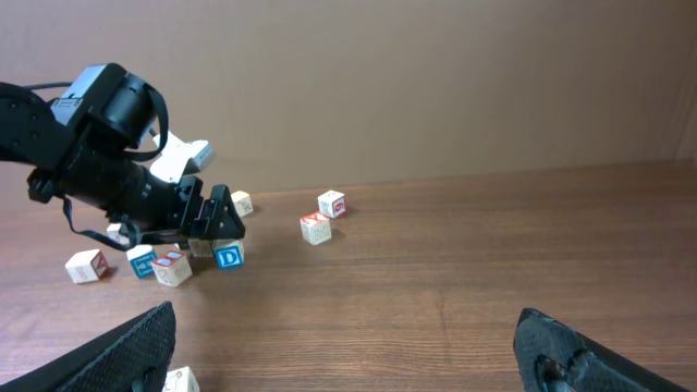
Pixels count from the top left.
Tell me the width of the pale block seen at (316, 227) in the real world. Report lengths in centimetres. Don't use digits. four centimetres
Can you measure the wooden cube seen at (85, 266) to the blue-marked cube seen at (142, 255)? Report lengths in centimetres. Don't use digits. seven centimetres
